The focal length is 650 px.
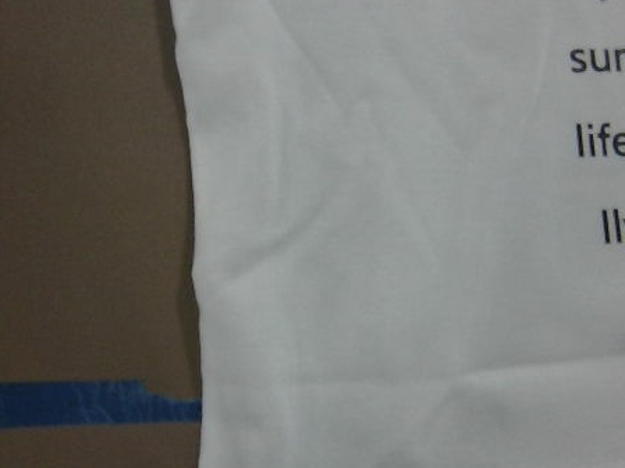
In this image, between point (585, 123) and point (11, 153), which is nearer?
point (11, 153)

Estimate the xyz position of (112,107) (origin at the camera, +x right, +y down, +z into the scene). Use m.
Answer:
(-0.049, -0.031, 0.153)

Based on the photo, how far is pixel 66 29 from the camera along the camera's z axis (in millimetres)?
152

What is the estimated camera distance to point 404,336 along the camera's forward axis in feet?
0.527

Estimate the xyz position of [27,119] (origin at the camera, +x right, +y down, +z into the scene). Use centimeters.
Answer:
(-6.8, -2.7, 15.0)

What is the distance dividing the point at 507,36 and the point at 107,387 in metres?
0.133

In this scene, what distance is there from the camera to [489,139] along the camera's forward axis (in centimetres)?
16.7

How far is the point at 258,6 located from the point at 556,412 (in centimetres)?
12.5

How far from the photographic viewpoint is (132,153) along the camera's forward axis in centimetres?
15.3

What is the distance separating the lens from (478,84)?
0.550 ft

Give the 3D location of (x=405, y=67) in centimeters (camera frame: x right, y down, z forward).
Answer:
(2.4, -4.2, 16.5)

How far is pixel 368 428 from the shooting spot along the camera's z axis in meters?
0.158

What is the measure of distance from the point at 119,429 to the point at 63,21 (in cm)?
9.8

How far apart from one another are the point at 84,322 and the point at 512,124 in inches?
4.61

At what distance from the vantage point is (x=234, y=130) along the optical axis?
0.514ft

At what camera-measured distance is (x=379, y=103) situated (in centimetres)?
16.3

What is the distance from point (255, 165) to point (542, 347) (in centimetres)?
8.4

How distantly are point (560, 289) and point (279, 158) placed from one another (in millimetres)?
78

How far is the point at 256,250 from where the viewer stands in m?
0.156

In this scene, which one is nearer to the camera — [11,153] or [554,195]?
[11,153]
